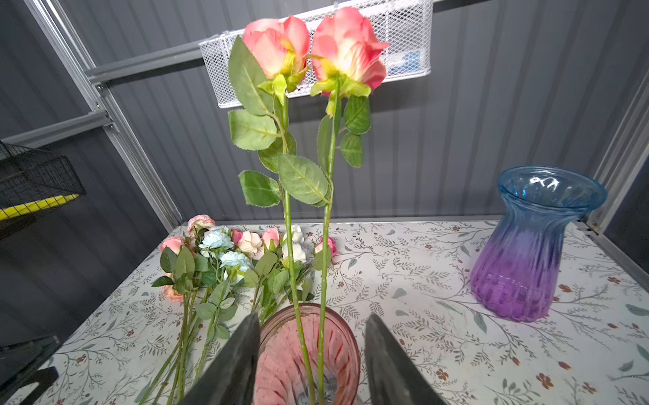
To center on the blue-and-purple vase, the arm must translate right.
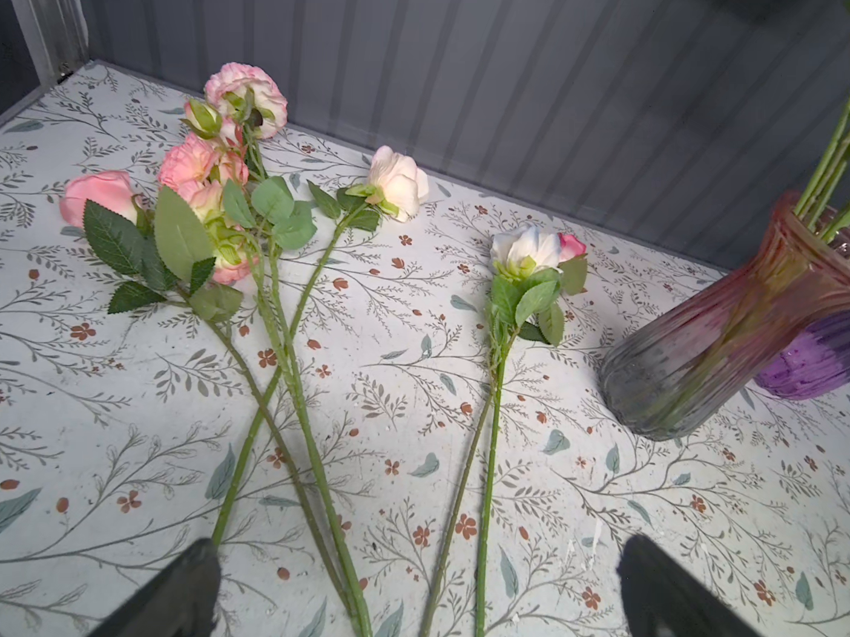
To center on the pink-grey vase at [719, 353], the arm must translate right.
